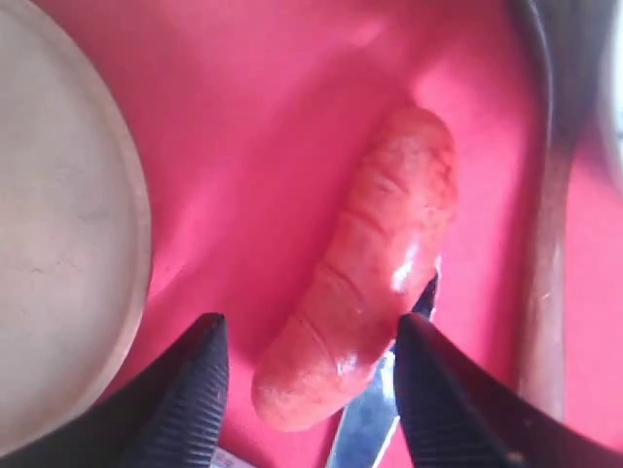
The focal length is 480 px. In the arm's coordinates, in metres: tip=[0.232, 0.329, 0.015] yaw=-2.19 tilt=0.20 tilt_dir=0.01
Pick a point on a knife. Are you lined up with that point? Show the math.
Knife: pixel (363, 435)
Spot straight below the gripper: (317, 343)
Gap right in the image ≈ 0.013 m
Gap up in the image ≈ -0.039 m
Image right, in the arm's axes = (cos(yaw), sin(yaw)) = (cos(-2.19), sin(-2.19)) = (-0.580, -0.814)
Image up, in the arm's axes = (-sin(yaw), cos(yaw)) = (0.814, -0.580)
Move = gap right × image right + gap up × image up = 0.013 × (-0.580, -0.814) + (-0.039) × (0.814, -0.580) = (-0.039, 0.012) m
New position = tip + move = (0.232, 0.329) + (-0.039, 0.012) = (0.193, 0.341) m
Distance to move = √((-0.039)² + 0.012²) = 0.041 m
Lined up (within 0.02 m)? 0.041 ≥ 0.02, so no
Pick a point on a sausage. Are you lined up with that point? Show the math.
Sausage: pixel (371, 273)
Spot straight below the gripper: (317, 343)
Gap right in the image ≈ 0.013 m
Gap up in the image ≈ 0.019 m
Image right, in the arm's axes = (cos(yaw), sin(yaw)) = (cos(-2.19), sin(-2.19)) = (-0.580, -0.814)
Image up, in the arm's axes = (-sin(yaw), cos(yaw)) = (0.814, -0.580)
Move = gap right × image right + gap up × image up = 0.013 × (-0.580, -0.814) + 0.019 × (0.814, -0.580) = (0.008, -0.022) m
New position = tip + move = (0.232, 0.329) + (0.008, -0.022) = (0.240, 0.307) m
Distance to move = √(0.008² + (-0.022)²) = 0.023 m
Lined up (within 0.02 m)? 0.023 ≥ 0.02, so no
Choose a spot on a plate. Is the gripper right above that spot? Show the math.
Plate: pixel (58, 244)
Spot straight below the gripper: (317, 343)
Gap right in the image ≈ -0.079 m
Gap up in the image ≈ 0.018 m
Image right, in the arm's axes = (cos(yaw), sin(yaw)) = (cos(-2.19), sin(-2.19)) = (-0.580, -0.814)
Image up, in the arm's axes = (-sin(yaw), cos(yaw)) = (0.814, -0.580)
Move = gap right × image right + gap up × image up = -0.079 × (-0.580, -0.814) + 0.018 × (0.814, -0.580) = (0.060, 0.054) m
New position = tip + move = (0.232, 0.329) + (0.060, 0.054) = (0.292, 0.383) m
Distance to move = √(0.060² + 0.054²) = 0.081 m
Lined up (within 0.02 m)? 0.081 ≥ 0.02, so no
